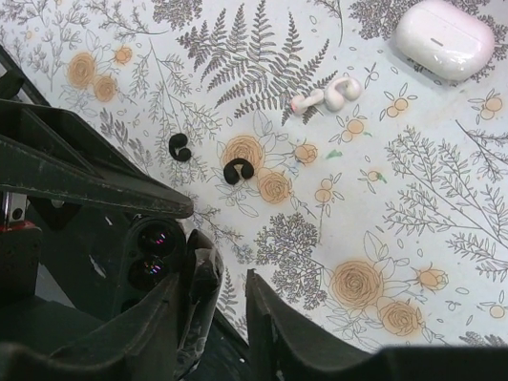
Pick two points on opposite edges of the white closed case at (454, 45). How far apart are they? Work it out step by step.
Real size ≈ 6.6 cm
Opposite edges: (403, 16), (486, 63)
Apparent size = sqrt((486 - 403)^2 + (63 - 16)^2) = 95 px
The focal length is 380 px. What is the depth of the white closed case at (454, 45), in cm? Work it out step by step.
Depth = focal length * real size / apparent size = 380 * 6.6 / 95 = 26.4 cm
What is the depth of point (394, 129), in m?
0.292
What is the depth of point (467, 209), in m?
0.275
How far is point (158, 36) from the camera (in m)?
0.372
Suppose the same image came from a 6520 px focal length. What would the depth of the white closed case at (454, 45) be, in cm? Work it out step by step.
Depth = focal length * real size / apparent size = 6520 * 6.6 / 95 = 453.0 cm
